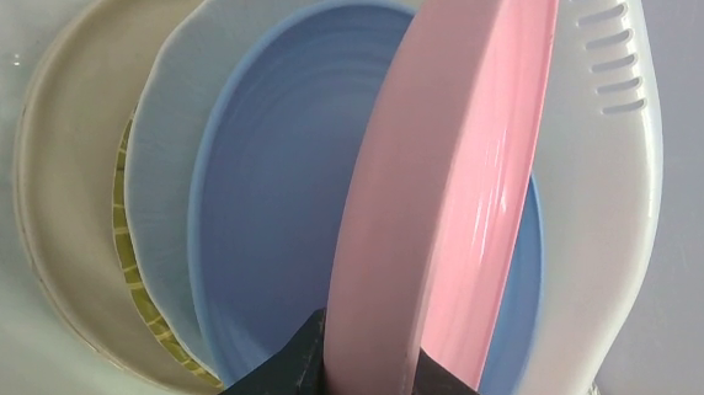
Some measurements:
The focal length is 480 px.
<question>If the gripper were to line up with the pink plate at (433, 211), would it shift left or right?</question>
<answer>Right</answer>
<question>What's the forward offset of the blue plate at (291, 115) from the fingertips along the tool axis?</question>
<answer>6.2 cm</answer>
<question>how much to nudge the hand left or right for the blue plate at (291, 115)</question>
<answer>Left by 2.3 cm</answer>
<question>The pink plate at (433, 211) is how far from the camera?</question>
<answer>8.0 cm</answer>
